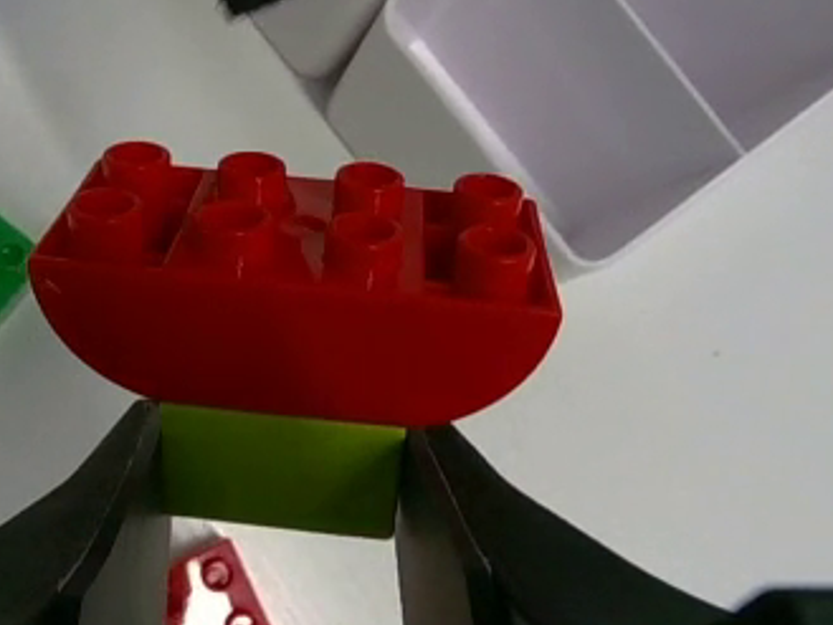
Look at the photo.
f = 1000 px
left or right: which way must the red lego at 251,287 shift to be centred horizontally in the frame? Return JSON.

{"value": "right"}

How do I get the lime-green lego at 292,474 to the location of the red lego at 251,287? Answer in camera directions: left/right, up/down, forward/back. Report lengths in cm. Count right and down and forward as positive. Return JSON.

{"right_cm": -0.4, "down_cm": -2.5, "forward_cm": -1.8}

